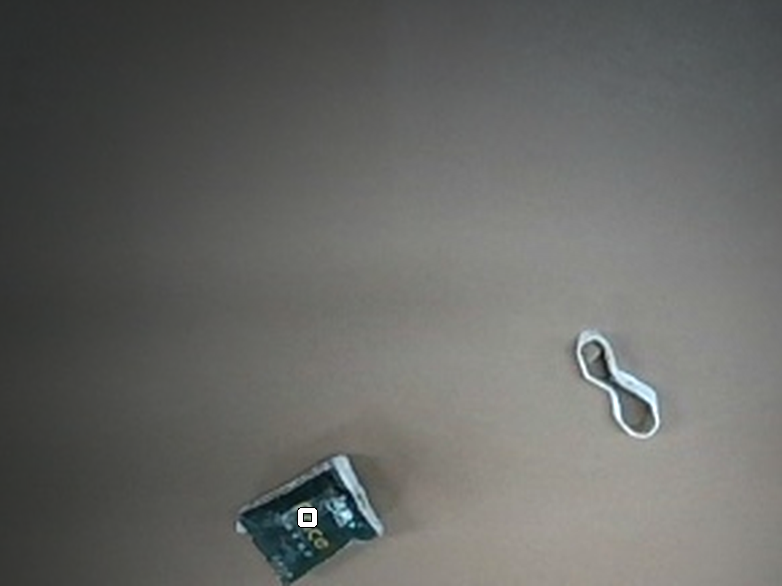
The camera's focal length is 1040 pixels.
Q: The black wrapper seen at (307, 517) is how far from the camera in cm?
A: 62.5 centimeters.
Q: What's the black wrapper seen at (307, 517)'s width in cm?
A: 5.3 centimeters.
